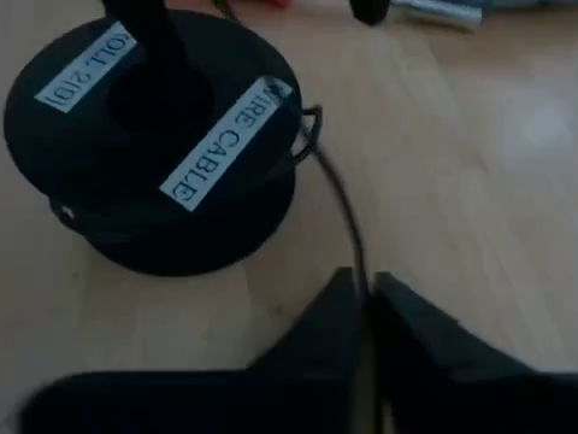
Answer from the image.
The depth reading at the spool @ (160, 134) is 0.090 m.
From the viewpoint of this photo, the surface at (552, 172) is 0.127 m away.
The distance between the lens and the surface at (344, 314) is 0.075 m.
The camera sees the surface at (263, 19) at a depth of 0.155 m.
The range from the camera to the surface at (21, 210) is 0.114 m.
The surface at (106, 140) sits 0.089 m from the camera.
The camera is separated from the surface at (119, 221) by 0.082 m.
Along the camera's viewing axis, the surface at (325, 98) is 0.136 m out.
